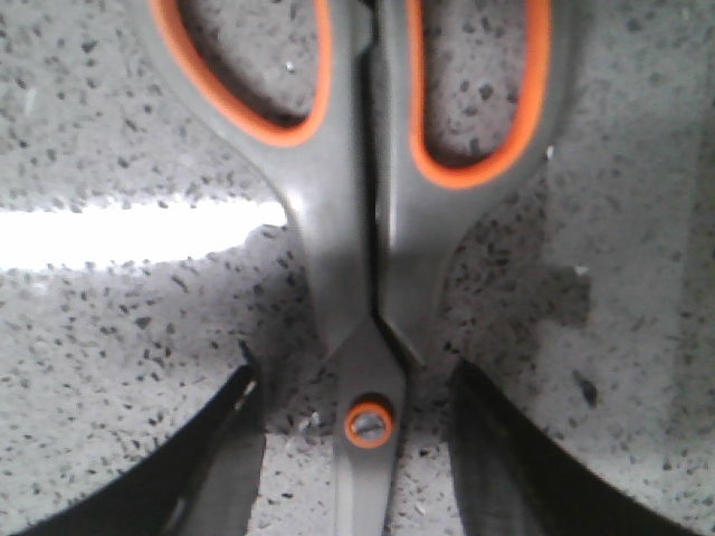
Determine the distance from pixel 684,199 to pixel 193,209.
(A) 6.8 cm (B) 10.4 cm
B
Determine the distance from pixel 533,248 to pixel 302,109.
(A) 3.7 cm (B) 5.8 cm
B
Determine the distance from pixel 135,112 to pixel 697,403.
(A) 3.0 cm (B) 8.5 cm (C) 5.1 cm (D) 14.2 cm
D
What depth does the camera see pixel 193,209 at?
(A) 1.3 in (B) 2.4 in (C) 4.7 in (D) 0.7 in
C
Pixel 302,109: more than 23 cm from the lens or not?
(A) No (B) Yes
A
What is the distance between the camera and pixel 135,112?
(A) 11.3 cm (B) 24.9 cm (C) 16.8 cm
A
